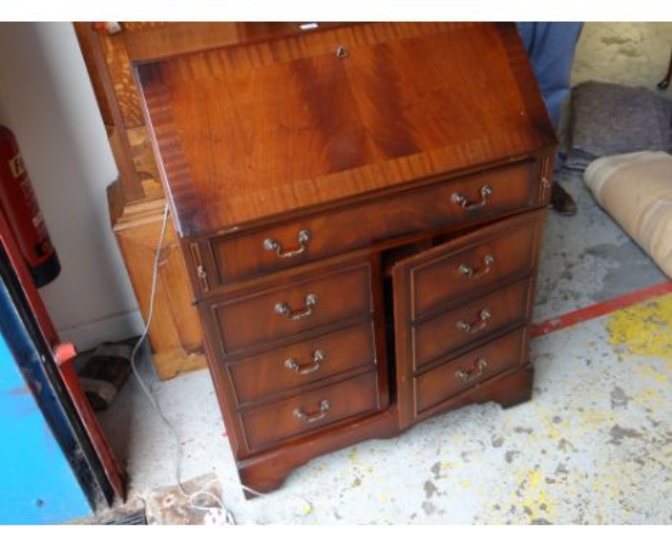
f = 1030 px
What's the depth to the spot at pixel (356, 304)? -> about 2.186 metres
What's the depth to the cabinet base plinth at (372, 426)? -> about 2.385 metres
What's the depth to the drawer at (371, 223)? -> about 2.078 metres
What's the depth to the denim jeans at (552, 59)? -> about 3.122 metres
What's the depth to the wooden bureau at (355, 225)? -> about 2.068 metres
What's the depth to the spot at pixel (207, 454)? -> about 2.529 metres
